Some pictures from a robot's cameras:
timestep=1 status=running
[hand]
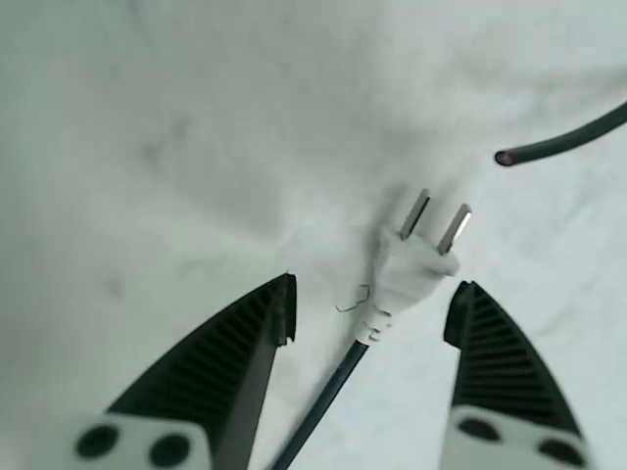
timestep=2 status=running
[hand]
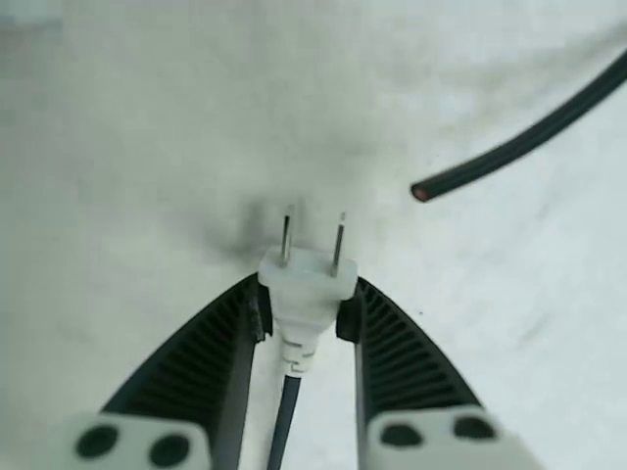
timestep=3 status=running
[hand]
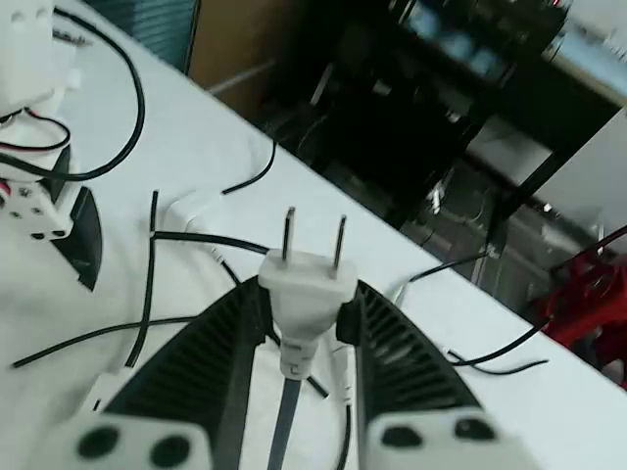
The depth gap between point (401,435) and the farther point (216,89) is 113.3cm.
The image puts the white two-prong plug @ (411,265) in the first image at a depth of 13.1cm.
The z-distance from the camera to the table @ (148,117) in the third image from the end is 12.4cm.
